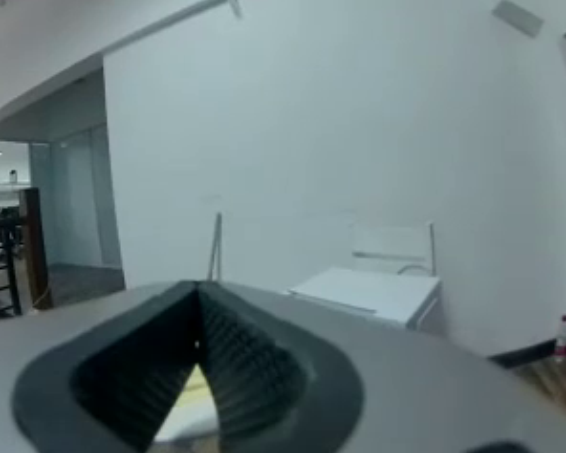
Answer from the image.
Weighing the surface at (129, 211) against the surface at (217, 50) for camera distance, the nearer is the surface at (217, 50).
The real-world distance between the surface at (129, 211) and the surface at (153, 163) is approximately thirty-six centimetres.
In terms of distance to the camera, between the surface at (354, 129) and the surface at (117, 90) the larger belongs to the surface at (117, 90).
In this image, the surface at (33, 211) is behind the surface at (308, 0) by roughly eighty-three centimetres.
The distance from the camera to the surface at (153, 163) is one hundred fifty-one centimetres.
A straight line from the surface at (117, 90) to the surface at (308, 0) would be one hundred twenty-nine centimetres long.
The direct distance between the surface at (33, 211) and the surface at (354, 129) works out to two hundred sixty-three centimetres.
